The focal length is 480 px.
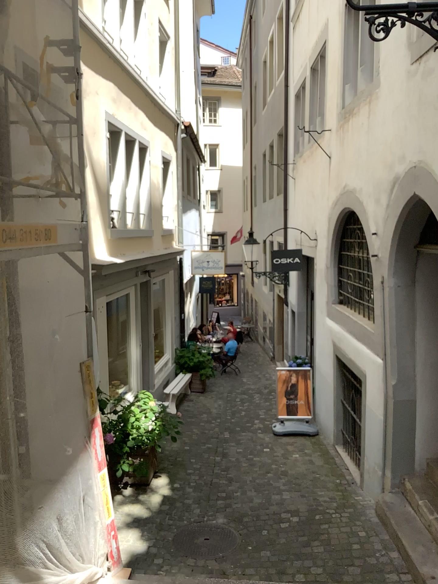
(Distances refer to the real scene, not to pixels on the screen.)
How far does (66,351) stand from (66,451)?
0.70 metres

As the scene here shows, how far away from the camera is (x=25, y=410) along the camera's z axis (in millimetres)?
2623

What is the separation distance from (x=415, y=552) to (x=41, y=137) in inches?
176

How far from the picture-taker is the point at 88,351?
402 centimetres

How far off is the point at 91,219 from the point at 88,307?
2.40 feet

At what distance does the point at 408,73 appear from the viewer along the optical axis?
4238mm

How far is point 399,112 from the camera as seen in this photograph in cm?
447

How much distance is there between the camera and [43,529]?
287cm

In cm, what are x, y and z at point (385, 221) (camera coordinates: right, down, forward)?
(163, -68, 477)

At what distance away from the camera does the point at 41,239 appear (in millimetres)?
2883

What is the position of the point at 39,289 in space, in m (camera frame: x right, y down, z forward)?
(-1.07, 0.00, 2.86)

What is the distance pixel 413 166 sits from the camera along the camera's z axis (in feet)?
14.1

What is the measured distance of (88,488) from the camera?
374cm

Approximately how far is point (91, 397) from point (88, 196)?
1.66 metres

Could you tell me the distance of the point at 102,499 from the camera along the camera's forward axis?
13.6 feet

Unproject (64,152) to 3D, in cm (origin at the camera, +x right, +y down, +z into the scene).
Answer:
(-104, -92, 322)
